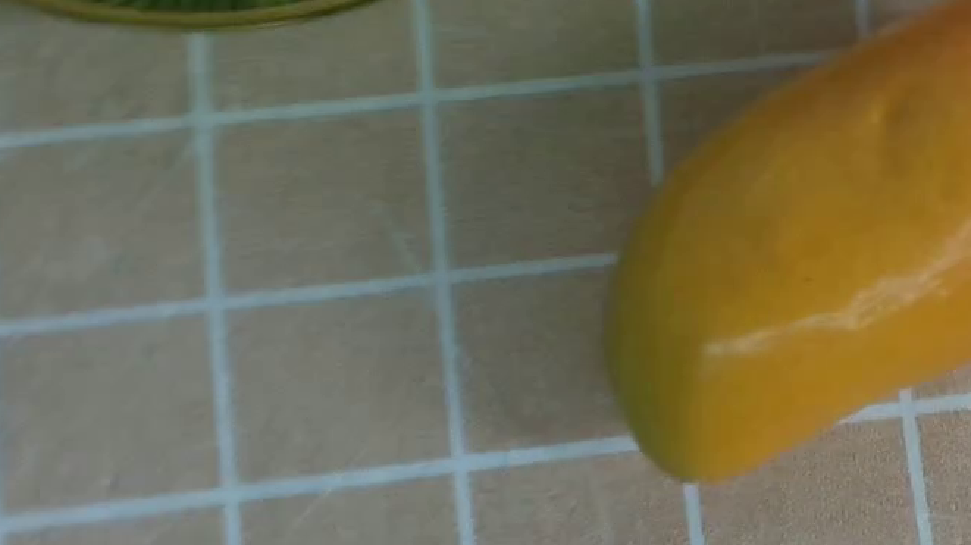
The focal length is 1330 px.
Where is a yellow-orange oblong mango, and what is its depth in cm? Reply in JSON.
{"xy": [885, 231], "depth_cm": 23.4}
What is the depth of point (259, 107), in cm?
29.1
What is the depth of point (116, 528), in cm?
28.1
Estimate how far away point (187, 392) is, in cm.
28.4
